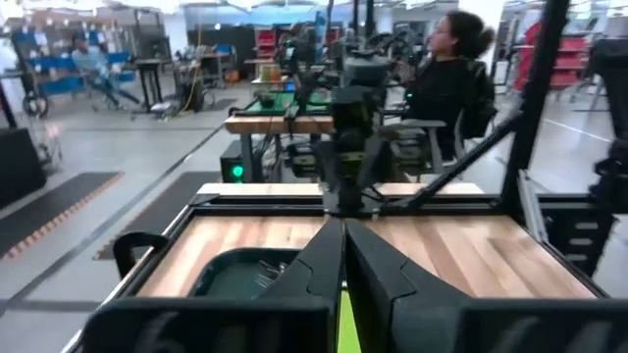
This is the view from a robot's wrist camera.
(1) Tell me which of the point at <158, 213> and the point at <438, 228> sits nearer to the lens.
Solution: The point at <438, 228>
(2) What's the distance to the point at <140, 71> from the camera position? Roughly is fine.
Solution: ~5.1m
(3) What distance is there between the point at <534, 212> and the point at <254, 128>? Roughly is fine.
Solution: ~1.4m
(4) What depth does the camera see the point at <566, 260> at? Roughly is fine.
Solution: ~0.6m
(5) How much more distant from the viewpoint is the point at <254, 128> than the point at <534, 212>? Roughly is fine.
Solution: ~1.1m
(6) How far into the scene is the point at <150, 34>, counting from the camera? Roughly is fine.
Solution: ~5.0m
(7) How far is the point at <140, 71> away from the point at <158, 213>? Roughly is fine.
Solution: ~3.6m
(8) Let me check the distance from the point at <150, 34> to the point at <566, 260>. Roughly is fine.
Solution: ~6.0m
